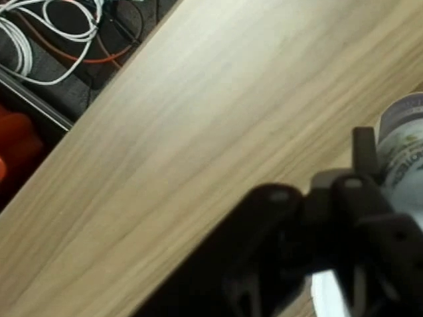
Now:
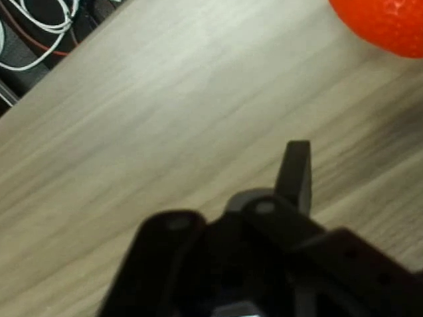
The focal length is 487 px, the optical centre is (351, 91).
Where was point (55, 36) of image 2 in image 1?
[82, 45]
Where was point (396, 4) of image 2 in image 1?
out of view
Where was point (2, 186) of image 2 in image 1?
[192, 59]
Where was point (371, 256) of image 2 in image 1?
on the gripper
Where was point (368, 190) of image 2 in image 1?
out of view
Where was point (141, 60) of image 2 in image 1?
out of view
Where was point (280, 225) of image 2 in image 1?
on the gripper
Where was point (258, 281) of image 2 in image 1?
on the gripper
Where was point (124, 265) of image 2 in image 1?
on the gripper
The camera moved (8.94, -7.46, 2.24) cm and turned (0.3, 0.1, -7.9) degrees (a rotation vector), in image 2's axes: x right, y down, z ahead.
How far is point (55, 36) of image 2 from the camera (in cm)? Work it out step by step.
Same point in image 1: (82, 45)
Lens distortion: small
Without the rotation = (82, 45) rotated by (-0.3, -0.1, 7.9) degrees = (90, 11)
Parallax in x = 90 - 55 = 35 px
Pixels from centre = 90 - 351 = -261 px
Depth = (focal length * move right - pixels from centre * move ahead) / parallax = (487 * 8.94 - (-261) * 2.24) / 35 = (4353.78 - (-584.64)) / 35 = 4938.42 / 35 = 141.1 cm
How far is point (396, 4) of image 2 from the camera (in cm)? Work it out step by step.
Same point in image 1: out of view, so can't triangulate
Estimated depth ≈ 15.1 cm
